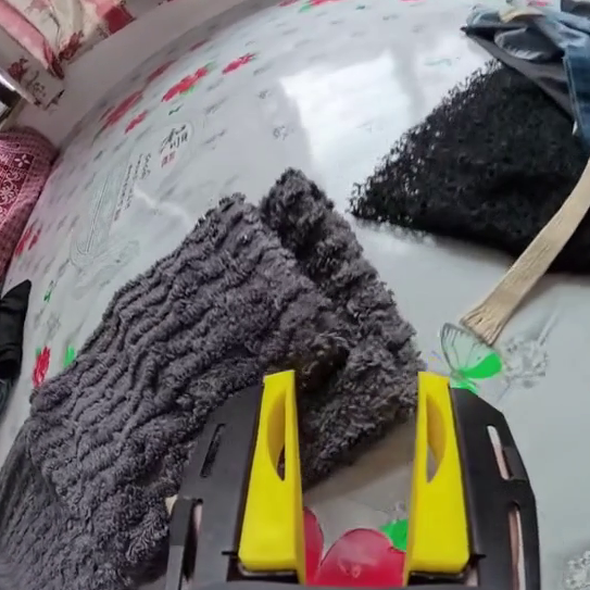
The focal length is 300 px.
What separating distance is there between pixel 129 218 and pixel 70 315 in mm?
180

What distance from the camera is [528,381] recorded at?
146 millimetres

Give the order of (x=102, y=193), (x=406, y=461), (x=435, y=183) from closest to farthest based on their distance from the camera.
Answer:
(x=406, y=461)
(x=435, y=183)
(x=102, y=193)

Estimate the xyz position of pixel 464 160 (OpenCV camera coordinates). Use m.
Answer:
(0.132, -0.120, 0.223)

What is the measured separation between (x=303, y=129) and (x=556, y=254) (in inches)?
11.93

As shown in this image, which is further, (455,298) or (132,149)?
(132,149)

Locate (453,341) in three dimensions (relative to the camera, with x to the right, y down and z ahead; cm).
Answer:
(10.2, 2.6, 17.9)

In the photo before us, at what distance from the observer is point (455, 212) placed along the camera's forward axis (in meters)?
0.204

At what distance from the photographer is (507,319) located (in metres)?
0.169

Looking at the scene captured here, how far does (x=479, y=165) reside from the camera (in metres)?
0.211

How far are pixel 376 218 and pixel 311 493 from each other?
21.6 cm

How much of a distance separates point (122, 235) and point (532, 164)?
51.0 cm

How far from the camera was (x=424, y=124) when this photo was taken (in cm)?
27.8

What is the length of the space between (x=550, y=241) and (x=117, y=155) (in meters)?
0.833

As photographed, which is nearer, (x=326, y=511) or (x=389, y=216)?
(x=326, y=511)

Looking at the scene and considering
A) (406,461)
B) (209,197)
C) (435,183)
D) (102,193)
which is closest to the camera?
(406,461)

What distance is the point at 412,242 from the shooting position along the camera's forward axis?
22.5 centimetres

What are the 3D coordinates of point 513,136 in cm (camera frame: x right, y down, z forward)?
(18.7, -16.2, 22.5)

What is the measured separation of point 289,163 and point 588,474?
378 millimetres

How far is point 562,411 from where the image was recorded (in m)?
0.129

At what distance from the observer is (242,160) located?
376 mm

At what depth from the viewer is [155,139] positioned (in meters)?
0.576

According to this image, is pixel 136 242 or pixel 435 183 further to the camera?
pixel 136 242
